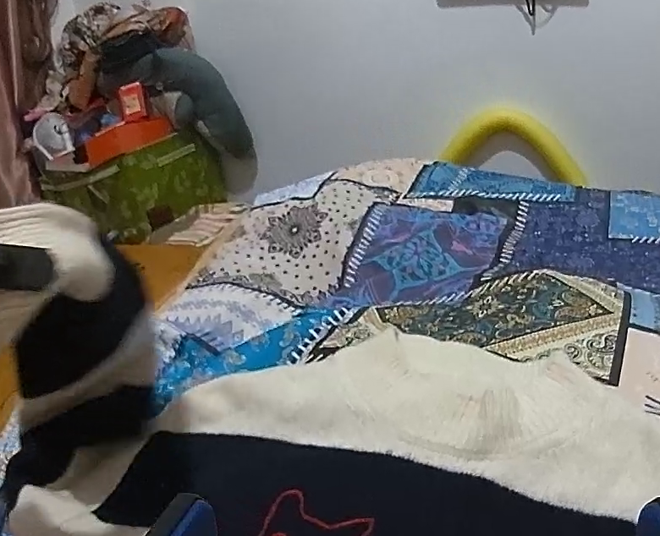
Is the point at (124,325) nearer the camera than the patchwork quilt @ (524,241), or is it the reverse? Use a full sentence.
Of the patchwork quilt @ (524,241) and the point at (124,325), the one nearer the lens is the point at (124,325).
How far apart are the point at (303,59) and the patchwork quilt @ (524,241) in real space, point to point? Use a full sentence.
In the real scene, the point at (303,59) and the patchwork quilt @ (524,241) are separated by 1.204 meters, point to point.
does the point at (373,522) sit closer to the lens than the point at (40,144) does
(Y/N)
Y.
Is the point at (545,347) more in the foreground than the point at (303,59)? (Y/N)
Y.
